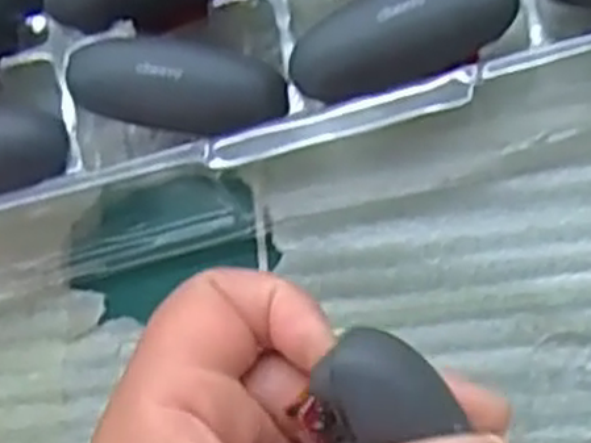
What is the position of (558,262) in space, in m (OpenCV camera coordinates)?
(0.078, 0.012, 0.279)

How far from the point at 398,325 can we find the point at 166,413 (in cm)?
8.8

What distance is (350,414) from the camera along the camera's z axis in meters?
0.218

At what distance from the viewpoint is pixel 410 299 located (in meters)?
0.289

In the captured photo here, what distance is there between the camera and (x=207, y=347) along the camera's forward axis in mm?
236

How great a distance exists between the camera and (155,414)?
22.5 centimetres

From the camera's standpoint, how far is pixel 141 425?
8.82 inches

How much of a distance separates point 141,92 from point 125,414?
10.3 cm

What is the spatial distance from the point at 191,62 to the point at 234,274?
0.228 ft

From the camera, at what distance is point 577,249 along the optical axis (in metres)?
0.279

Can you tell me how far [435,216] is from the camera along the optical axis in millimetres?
293

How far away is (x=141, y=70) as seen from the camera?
0.940 feet

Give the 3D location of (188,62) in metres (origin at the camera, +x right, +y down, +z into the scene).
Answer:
(-0.030, -0.045, 0.285)

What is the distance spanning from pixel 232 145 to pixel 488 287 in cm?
8.6

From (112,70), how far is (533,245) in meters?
0.134

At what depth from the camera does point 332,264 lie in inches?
11.65

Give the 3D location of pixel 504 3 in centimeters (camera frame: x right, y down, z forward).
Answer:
(6.1, -6.4, 27.9)

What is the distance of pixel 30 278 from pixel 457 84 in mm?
152
